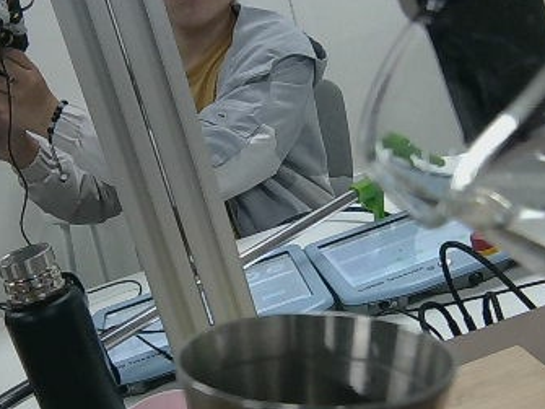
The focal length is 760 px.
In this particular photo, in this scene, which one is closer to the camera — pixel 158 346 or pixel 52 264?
pixel 52 264

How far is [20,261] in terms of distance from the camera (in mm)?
637

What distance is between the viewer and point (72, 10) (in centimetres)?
43.9

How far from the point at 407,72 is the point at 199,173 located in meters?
0.34

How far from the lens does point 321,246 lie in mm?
1020

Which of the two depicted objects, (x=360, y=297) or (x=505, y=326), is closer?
(x=505, y=326)

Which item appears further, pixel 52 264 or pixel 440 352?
pixel 52 264

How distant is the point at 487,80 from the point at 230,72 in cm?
113.7

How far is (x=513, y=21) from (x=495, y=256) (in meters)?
0.76

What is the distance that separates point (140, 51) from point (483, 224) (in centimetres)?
35.0

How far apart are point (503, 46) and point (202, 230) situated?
1.176 feet

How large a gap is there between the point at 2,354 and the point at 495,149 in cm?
102.3

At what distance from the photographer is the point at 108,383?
0.68m

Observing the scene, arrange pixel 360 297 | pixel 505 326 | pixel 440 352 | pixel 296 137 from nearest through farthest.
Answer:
1. pixel 440 352
2. pixel 505 326
3. pixel 360 297
4. pixel 296 137

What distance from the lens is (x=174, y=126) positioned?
464mm

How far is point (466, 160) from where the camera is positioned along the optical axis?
0.13m

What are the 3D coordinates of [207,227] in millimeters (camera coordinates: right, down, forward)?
(-42, 15, 481)

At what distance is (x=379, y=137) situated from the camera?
0.15 m

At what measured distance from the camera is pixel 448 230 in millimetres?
963

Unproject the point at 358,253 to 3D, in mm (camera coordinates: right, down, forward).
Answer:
(110, 63, 969)

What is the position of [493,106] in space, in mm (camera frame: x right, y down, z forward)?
(40, -18, 139)

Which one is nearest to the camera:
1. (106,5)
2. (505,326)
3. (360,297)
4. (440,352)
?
(440,352)

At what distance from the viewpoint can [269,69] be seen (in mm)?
1232
